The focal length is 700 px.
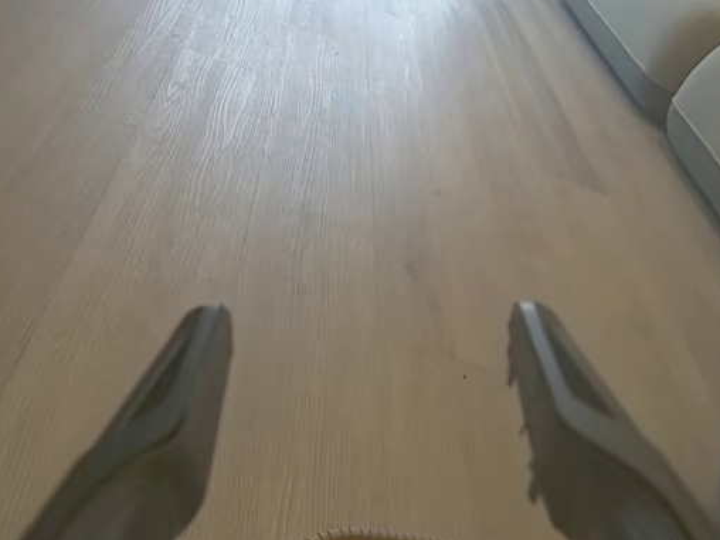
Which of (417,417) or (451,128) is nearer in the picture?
(417,417)

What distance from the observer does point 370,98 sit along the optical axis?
54.35 inches

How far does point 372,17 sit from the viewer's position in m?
1.747

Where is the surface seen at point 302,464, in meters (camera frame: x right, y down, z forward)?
(-0.058, 0.194, 0.704)

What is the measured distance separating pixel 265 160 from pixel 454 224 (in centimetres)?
32.3

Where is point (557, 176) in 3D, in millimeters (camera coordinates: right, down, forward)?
(409, -194, 1422)

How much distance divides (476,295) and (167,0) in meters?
0.891

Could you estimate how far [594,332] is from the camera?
1046 millimetres

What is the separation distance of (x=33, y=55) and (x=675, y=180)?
1.390 meters

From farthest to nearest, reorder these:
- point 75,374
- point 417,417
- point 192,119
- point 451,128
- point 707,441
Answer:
1. point 451,128
2. point 192,119
3. point 707,441
4. point 417,417
5. point 75,374

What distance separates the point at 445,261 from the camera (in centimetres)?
105.3

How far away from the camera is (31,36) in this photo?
1112mm

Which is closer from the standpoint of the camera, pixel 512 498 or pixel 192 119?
pixel 512 498

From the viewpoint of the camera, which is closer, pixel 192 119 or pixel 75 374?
pixel 75 374

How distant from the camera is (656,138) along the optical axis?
181.0 cm

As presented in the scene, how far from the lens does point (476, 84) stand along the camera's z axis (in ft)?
5.395

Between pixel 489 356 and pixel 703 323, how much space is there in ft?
1.611

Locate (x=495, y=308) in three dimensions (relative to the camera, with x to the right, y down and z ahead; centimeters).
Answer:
(19.5, 5.6, 100.3)

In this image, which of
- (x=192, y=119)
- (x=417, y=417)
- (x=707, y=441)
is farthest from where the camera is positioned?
(x=192, y=119)

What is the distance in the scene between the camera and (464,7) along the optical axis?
208.7 centimetres

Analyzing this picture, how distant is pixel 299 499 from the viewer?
2.211 ft

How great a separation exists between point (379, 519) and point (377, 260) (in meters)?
0.408

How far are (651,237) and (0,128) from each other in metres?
1.142
